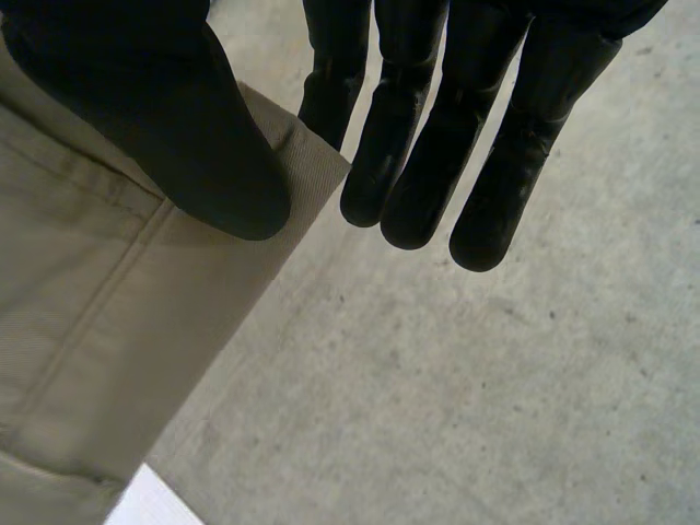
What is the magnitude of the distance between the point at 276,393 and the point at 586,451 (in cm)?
47.5

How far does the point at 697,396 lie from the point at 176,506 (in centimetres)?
79.4

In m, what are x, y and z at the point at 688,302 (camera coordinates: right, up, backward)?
(0.505, -0.064, -0.630)

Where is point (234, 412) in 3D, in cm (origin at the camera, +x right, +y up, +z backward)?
(-18.8, -26.0, -72.5)

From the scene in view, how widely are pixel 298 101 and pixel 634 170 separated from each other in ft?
1.988

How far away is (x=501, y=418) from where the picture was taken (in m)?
0.641

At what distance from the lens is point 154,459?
733 millimetres

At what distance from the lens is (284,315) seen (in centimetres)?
74.9

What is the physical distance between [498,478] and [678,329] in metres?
0.342

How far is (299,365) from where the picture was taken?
0.722 meters

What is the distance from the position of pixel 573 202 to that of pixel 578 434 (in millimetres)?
357

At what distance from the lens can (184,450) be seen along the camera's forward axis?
28.59 inches

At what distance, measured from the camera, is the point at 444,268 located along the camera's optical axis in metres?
0.713

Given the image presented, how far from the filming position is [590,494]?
59.4cm

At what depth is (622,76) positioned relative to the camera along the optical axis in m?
0.738

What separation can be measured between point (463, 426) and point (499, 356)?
119 mm

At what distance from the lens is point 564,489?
1.976 feet

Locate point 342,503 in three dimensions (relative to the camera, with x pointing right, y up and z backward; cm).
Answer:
(-0.5, -37.5, -65.6)
